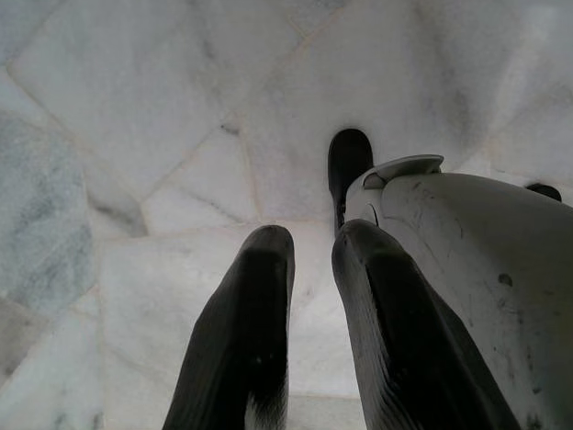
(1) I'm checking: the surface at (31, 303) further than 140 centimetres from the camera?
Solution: No.
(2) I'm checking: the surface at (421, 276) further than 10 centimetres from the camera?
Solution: No.
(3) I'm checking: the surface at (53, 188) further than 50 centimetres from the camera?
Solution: Yes.
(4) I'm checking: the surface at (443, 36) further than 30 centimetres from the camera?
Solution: Yes.
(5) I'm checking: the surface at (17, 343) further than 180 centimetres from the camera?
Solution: No.
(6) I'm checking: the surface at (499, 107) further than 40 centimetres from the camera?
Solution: Yes.
